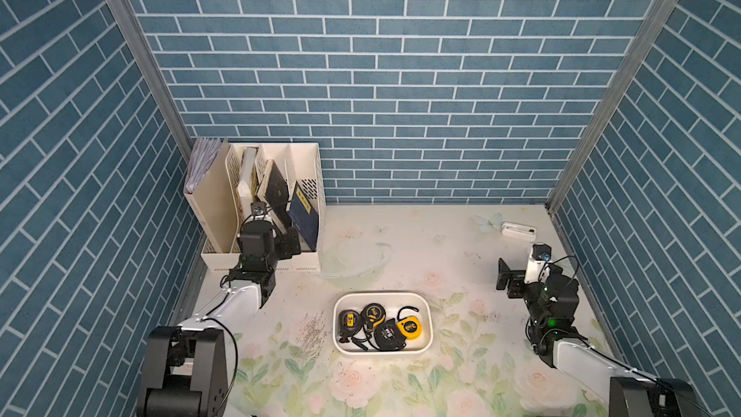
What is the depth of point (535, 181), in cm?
120.3
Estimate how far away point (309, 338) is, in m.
0.93
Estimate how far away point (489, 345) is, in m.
0.92
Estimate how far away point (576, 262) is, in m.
1.16
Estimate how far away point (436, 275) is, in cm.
105.2
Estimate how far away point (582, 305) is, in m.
1.00
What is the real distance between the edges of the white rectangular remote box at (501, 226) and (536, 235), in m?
0.12
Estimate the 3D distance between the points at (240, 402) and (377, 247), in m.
0.56
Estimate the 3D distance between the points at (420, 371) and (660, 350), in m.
0.55
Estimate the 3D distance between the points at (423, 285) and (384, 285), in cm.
11.2
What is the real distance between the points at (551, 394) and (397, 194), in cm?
73.7
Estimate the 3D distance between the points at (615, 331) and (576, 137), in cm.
56.7
